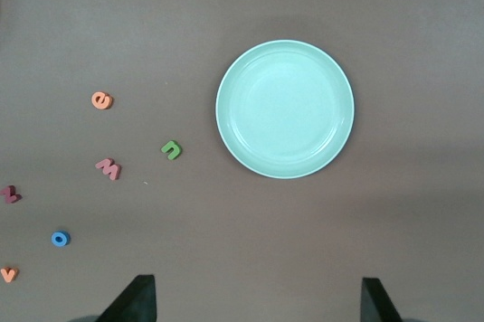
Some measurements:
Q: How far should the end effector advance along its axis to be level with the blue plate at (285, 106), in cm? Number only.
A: 37.1
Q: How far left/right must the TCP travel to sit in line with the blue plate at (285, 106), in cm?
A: right 1.6
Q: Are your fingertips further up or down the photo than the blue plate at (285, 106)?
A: down
